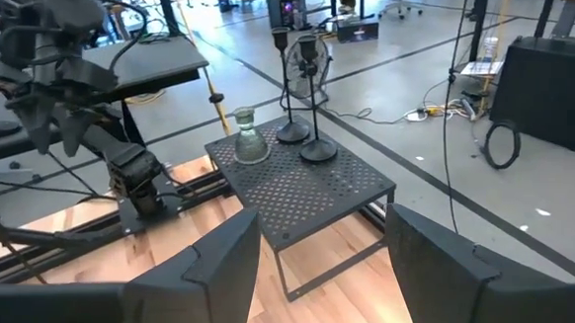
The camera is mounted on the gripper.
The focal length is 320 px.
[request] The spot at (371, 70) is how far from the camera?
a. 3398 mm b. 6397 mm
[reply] a
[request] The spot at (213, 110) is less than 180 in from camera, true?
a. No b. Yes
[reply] b
